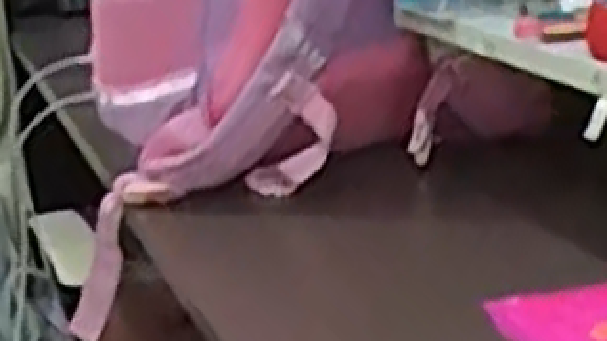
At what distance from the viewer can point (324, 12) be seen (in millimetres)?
898

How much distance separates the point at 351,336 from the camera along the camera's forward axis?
1009mm

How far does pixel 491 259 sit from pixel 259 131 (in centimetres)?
21.7

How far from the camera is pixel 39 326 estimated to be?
1527mm

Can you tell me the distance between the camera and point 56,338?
4.984 ft

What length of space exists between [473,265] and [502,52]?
27.0cm

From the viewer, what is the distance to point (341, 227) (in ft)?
3.217

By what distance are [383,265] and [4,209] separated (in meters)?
0.724

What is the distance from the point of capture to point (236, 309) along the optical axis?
3.237 ft

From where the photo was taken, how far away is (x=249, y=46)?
93.6 cm

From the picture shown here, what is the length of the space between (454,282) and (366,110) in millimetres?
156

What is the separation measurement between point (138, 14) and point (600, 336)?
17.48 inches

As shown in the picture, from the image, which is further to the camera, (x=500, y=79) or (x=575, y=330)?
(x=500, y=79)

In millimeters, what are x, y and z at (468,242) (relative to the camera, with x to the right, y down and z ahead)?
(127, 55, 1006)

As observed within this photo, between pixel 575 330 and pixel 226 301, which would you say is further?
pixel 226 301

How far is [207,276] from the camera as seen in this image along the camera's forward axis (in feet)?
3.194

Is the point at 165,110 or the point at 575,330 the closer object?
the point at 575,330

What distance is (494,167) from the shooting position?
1.000 metres

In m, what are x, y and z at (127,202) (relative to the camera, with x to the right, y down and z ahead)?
(-0.128, 0.023, 0.953)

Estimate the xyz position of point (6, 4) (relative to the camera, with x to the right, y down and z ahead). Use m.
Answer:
(-0.435, -0.243, 1.915)

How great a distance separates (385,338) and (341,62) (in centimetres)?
22.4
